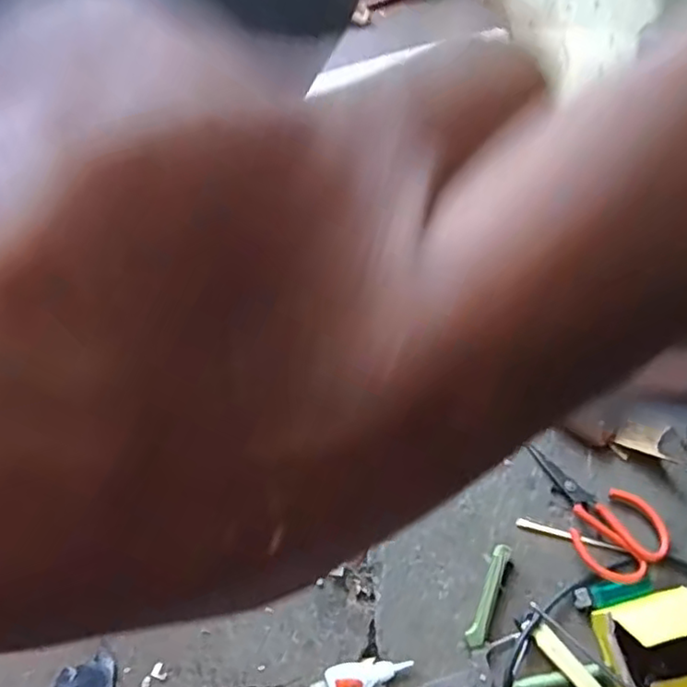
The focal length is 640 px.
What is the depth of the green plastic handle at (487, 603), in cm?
63.0
